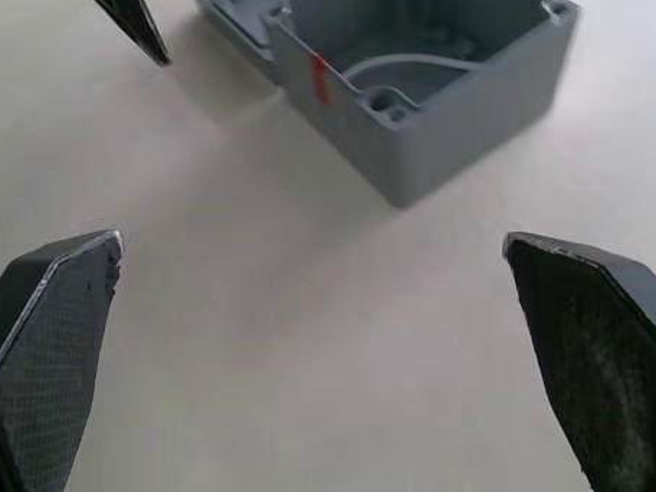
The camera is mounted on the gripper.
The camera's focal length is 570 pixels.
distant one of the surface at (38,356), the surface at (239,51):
The surface at (239,51).
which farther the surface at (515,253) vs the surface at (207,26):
The surface at (207,26).
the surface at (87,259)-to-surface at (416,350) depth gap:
3 inches.
